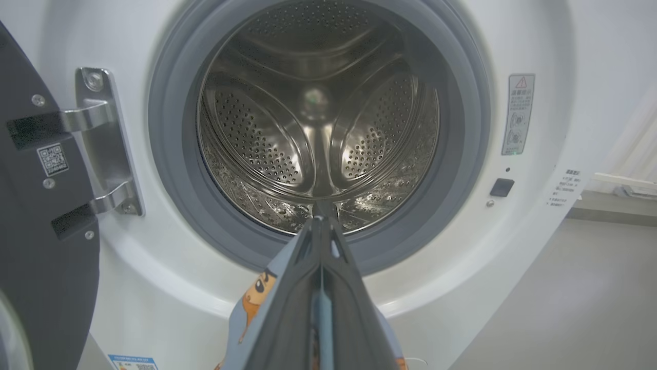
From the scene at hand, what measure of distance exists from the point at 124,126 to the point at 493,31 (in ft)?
1.030

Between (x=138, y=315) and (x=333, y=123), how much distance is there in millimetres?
444

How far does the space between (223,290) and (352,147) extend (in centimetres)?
37.7

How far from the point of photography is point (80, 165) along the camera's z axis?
0.611ft

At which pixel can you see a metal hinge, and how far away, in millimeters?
(105, 139), 201 millimeters

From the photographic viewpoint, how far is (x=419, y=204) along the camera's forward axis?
1.042ft

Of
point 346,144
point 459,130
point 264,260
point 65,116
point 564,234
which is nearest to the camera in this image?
point 65,116

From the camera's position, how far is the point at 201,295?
31.2cm

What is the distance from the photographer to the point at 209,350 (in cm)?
35.6

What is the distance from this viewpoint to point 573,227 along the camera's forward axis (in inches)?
42.50

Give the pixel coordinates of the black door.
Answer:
(41, 246)

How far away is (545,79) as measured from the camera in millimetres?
221

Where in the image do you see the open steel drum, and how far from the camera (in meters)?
(318, 118), 0.523 meters

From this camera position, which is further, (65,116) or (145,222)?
(145,222)

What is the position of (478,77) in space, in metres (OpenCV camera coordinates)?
(0.132, -0.090, 0.218)

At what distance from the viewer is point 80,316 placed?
0.667 ft

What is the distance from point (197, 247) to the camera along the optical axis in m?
0.283

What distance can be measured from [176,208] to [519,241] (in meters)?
0.396

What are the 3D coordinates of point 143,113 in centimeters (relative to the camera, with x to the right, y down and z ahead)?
(-15.1, -5.4, 20.4)
